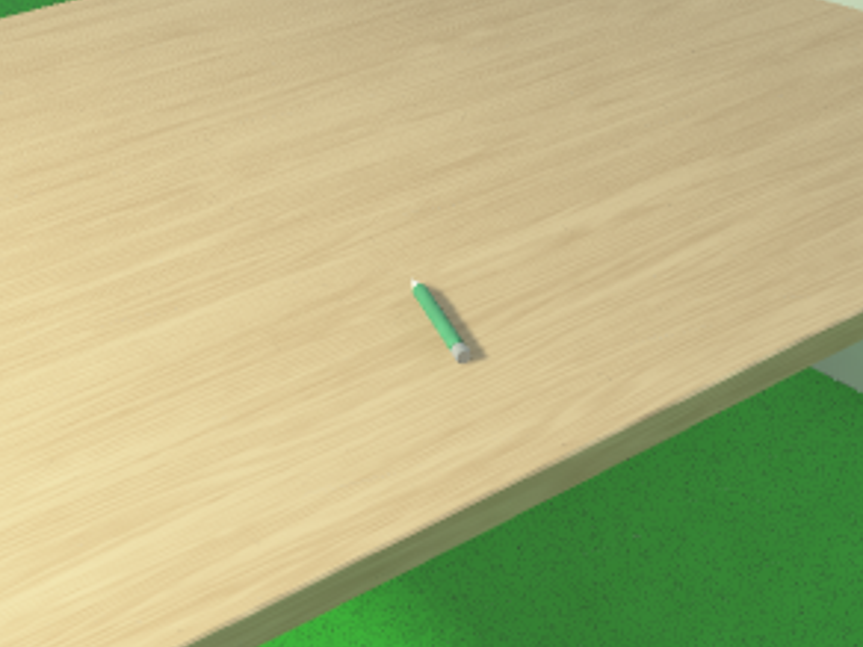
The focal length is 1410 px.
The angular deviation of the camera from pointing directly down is 60 degrees.
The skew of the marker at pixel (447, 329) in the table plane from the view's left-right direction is 72 degrees.
